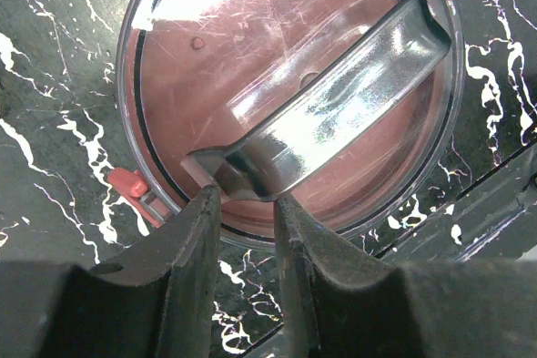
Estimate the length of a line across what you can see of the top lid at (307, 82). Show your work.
Real span ≈ 13.5 cm
Opposite edges: (120, 82), (460, 82)
Span in the image = 460 - 120 = 340 px
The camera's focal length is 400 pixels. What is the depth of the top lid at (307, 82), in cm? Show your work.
Depth = focal length * real span / span in the image = 400 * 13.5 / 340 = 15.9 cm
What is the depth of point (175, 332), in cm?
6.6
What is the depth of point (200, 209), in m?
0.113
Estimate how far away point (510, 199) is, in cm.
43.6
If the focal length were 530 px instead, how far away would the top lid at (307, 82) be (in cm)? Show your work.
Depth = focal length * real span / span in the image = 530 * 13.5 / 340 = 21.0 cm
